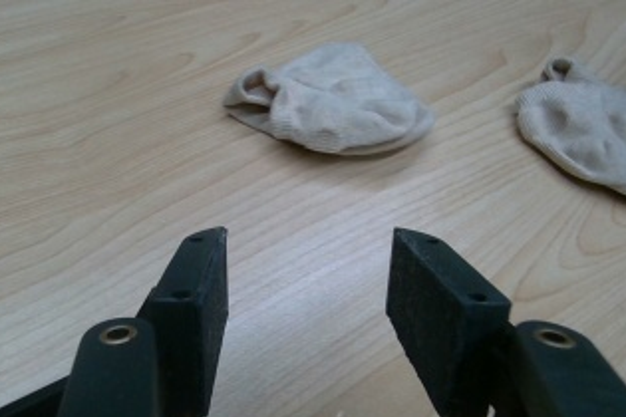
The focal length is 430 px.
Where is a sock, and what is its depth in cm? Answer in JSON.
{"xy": [328, 104], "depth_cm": 20.6}
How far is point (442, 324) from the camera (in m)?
0.080
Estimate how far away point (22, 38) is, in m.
0.267
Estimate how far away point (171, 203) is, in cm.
19.5
